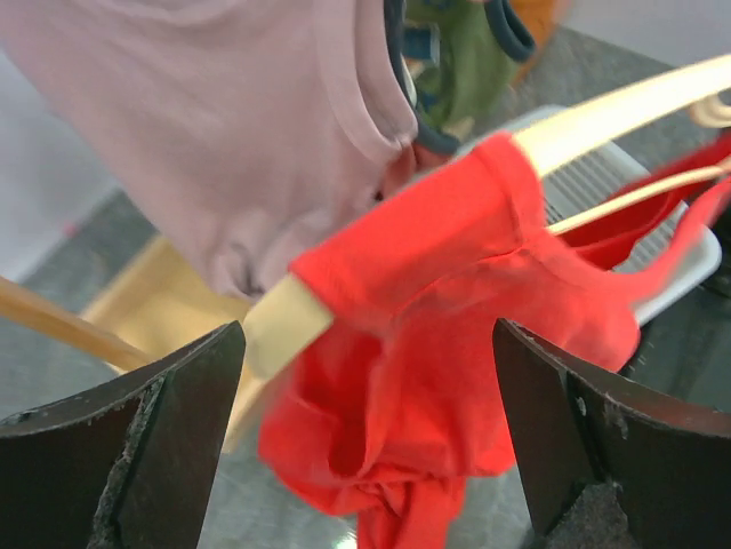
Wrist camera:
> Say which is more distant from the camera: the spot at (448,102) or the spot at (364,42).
The spot at (448,102)
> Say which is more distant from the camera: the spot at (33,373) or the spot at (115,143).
The spot at (33,373)
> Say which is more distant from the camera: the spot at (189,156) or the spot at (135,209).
The spot at (135,209)
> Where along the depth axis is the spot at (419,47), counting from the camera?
Approximately 528 mm
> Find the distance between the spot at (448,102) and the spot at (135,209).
Approximately 480 mm
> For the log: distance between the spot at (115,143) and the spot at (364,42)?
Approximately 219 mm
